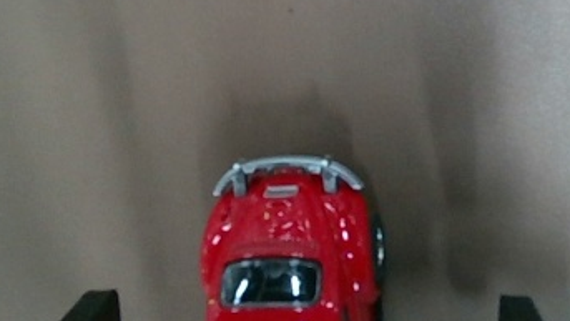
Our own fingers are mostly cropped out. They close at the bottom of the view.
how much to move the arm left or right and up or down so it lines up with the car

0.4 cm left, 2.0 cm up.

